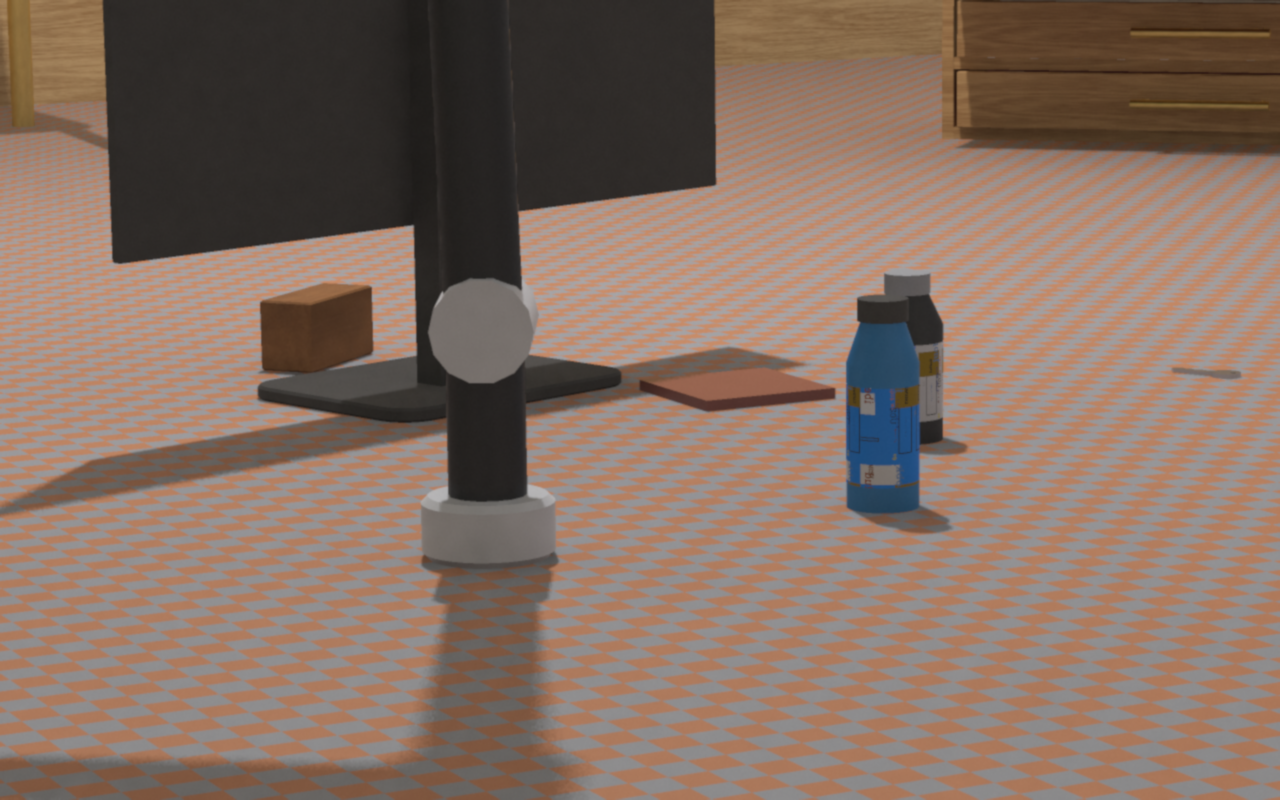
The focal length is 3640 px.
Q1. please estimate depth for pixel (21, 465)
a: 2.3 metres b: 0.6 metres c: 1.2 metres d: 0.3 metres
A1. a

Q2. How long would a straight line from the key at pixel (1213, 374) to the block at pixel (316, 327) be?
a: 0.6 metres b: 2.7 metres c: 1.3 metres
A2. a

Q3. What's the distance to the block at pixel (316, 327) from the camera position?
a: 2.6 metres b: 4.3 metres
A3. a

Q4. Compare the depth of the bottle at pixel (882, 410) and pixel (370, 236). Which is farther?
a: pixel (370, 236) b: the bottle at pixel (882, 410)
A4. a

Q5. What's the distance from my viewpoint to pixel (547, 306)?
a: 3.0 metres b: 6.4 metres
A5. a

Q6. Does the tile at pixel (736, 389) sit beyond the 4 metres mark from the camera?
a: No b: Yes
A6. a

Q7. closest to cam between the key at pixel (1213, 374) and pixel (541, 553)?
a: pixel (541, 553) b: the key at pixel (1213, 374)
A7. a

